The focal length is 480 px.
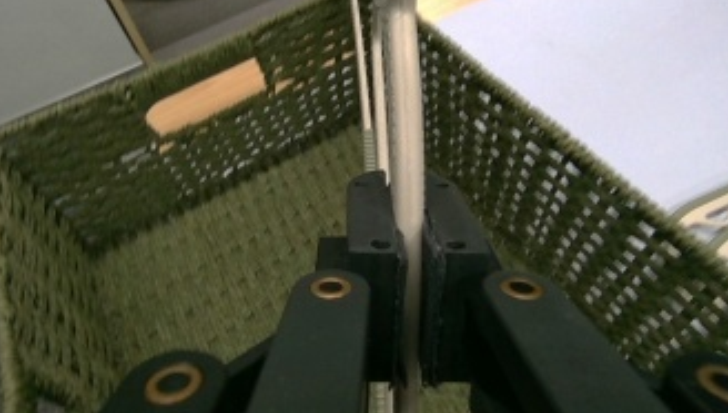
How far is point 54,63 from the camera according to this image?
124.3 centimetres

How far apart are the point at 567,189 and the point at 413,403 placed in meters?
0.18

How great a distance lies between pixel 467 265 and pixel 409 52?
39 mm

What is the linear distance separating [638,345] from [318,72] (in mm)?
262

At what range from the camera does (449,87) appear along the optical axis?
0.939ft

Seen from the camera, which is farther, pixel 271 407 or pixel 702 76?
pixel 702 76

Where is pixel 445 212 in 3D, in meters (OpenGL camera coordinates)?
(0.015, -0.001, -0.093)

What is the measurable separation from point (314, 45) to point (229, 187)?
4.96 inches

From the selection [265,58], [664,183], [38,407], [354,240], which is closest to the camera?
[354,240]

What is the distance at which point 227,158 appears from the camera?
14.13 inches

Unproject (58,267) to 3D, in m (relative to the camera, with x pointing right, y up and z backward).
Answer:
(-0.177, -0.035, -0.273)

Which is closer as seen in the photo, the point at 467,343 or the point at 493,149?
the point at 467,343

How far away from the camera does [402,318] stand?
88mm

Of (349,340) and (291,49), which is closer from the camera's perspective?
(349,340)

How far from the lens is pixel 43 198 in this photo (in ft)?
0.96

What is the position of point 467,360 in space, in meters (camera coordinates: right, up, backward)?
(0.018, -0.026, -0.084)

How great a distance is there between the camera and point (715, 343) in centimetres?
20.6

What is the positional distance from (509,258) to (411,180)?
0.24m

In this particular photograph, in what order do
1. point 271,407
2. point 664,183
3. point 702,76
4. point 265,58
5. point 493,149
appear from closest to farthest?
point 271,407, point 493,149, point 265,58, point 664,183, point 702,76

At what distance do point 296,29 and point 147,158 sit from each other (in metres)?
0.13

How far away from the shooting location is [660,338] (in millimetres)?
235

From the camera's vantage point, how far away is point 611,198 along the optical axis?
0.22 metres

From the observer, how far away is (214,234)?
349 mm
